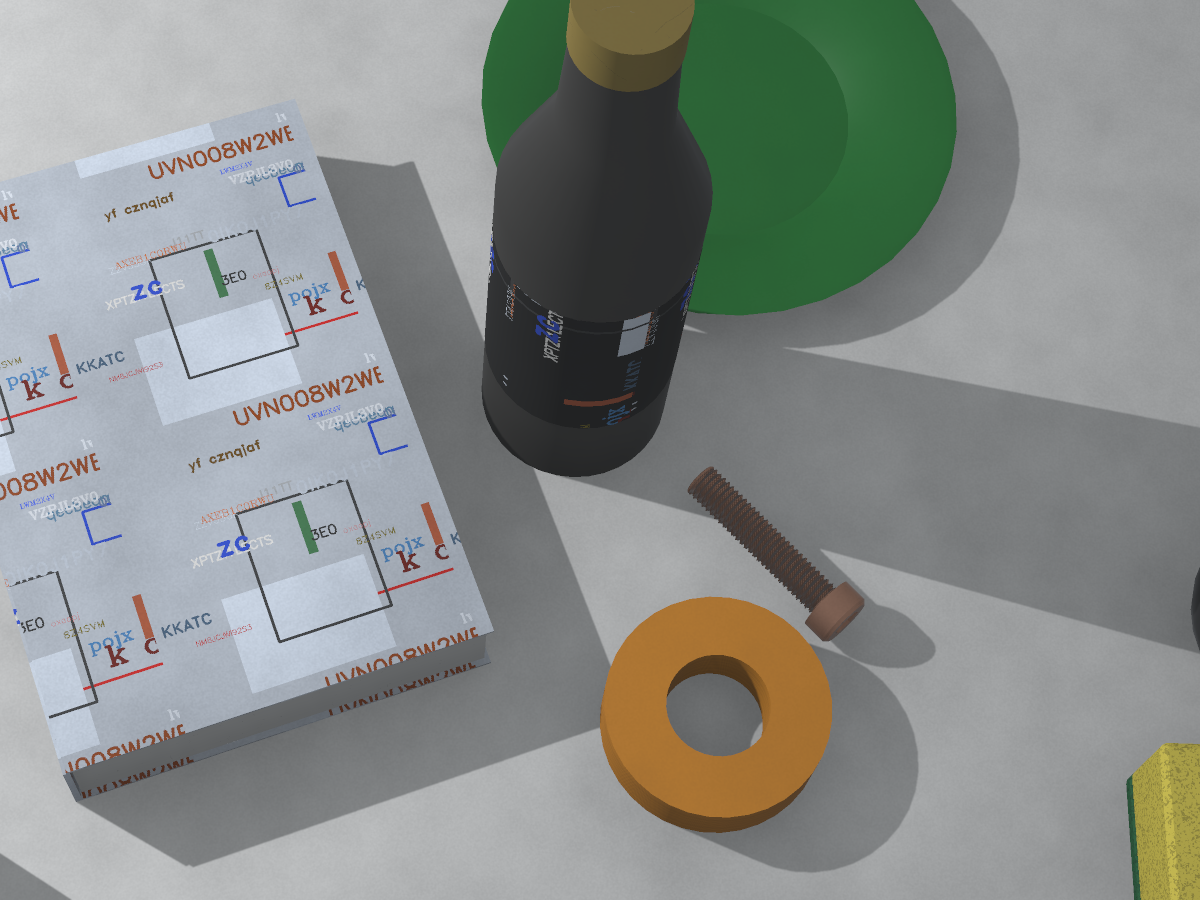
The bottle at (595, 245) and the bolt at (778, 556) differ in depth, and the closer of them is the bottle.
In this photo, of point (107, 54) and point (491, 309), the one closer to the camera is point (491, 309).
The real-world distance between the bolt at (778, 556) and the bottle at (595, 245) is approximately 0.16 m.
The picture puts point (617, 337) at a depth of 0.70 m.
